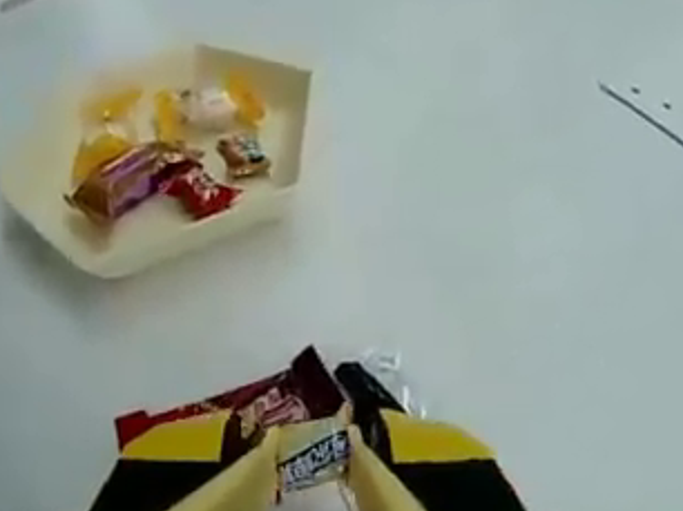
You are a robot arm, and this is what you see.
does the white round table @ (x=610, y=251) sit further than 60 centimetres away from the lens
no
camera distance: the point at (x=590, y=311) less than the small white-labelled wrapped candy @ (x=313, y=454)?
no
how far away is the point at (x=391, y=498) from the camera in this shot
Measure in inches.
Depth: 2.8 inches.
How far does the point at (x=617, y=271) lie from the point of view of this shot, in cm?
About 23.9 centimetres.
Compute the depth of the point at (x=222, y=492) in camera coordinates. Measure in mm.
Estimated at 76 millimetres.
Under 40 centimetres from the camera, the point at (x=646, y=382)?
yes
